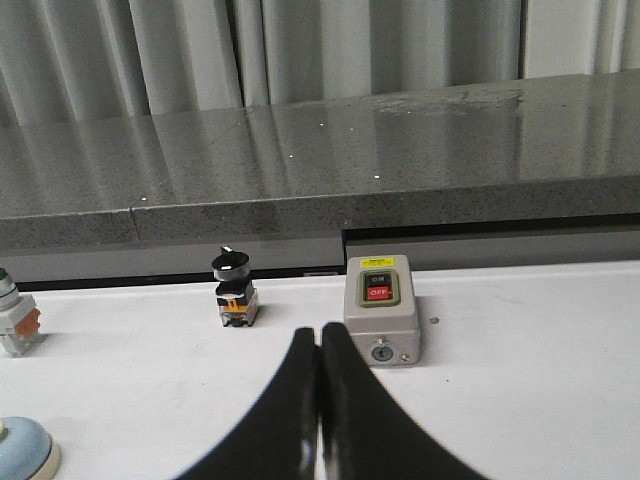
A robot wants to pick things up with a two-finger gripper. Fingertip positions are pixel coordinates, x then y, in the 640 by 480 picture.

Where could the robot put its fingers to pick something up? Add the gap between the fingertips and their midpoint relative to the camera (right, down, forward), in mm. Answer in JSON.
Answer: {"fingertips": [[203, 281], [262, 275]], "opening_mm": 56, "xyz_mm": [-79, 47, 461]}

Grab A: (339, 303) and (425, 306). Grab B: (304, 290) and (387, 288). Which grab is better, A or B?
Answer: A

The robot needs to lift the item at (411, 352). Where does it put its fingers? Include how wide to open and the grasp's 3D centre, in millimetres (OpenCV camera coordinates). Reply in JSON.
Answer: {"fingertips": [[334, 315], [427, 310]], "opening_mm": 79, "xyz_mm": [55, 73, 424]}

